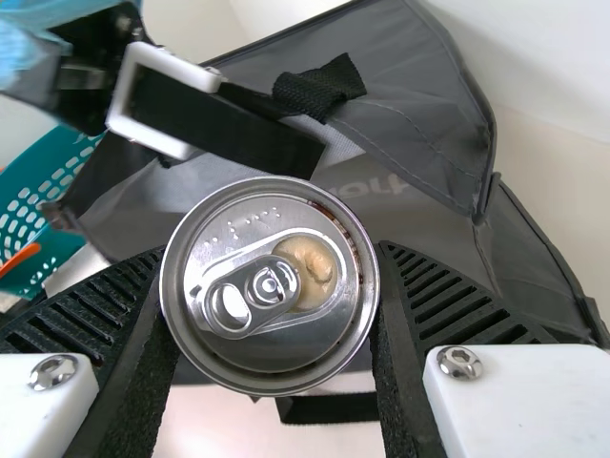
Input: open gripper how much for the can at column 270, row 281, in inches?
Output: 2 inches
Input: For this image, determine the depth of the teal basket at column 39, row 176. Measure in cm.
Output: It's 68 centimetres away.
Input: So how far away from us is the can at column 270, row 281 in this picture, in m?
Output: 0.09 metres from the camera.
